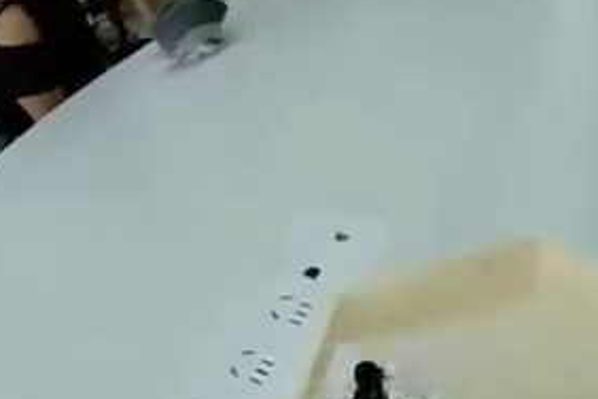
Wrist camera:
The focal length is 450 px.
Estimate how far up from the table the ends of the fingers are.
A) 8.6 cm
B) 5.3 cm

A

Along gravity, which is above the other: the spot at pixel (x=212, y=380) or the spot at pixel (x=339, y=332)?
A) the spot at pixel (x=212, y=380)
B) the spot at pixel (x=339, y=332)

B

